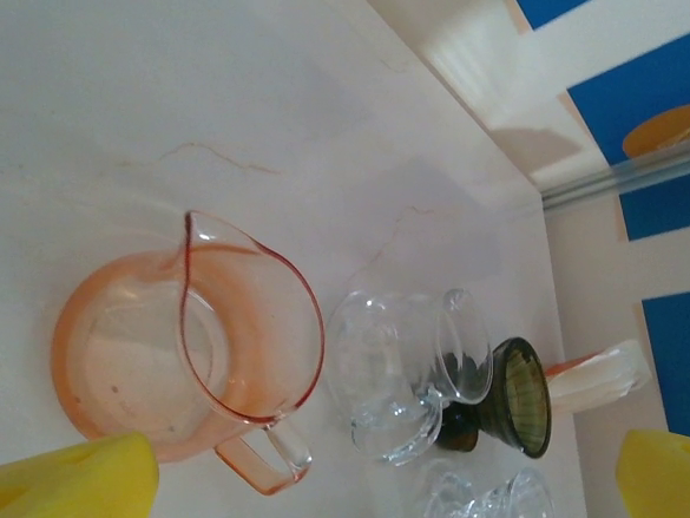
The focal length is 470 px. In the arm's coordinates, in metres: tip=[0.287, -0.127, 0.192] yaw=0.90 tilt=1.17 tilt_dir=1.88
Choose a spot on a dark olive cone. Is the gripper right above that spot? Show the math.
Dark olive cone: at (525, 395)
Going straight down, the gripper lands at: (48, 474)
Error right in the image ~ 0.371 m
Error up in the image ~ 0.078 m
Image right, in the arm's axes = (cos(yaw), sin(yaw)) = (cos(0.90), sin(0.90)) = (0.622, 0.783)
Image up, in the arm's axes = (-sin(yaw), cos(yaw)) = (-0.783, 0.622)
Move = error right * image right + error up * image up = 0.371 * (0.622, 0.783) + 0.078 * (-0.783, 0.622) = (0.170, 0.339) m
Goal = tip + move = (0.287, -0.127) + (0.170, 0.339) = (0.457, 0.212) m
Distance to move = sqrt(0.170**2 + 0.339**2) = 0.379 m
Lined up (within 0.02 m)? 0.379 >= 0.02, so no
